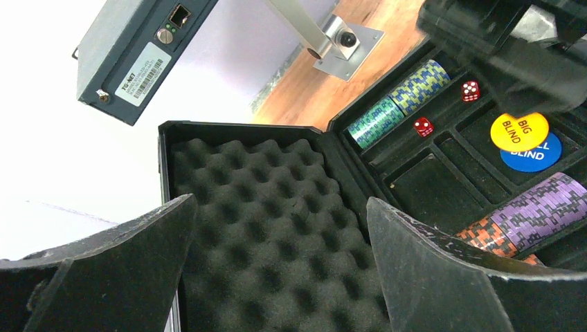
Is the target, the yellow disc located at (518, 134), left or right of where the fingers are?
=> right
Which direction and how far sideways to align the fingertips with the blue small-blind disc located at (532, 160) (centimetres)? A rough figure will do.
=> right 24
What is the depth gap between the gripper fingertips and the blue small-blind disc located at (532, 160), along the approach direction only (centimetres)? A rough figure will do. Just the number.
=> 11
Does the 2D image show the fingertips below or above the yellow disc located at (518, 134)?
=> below
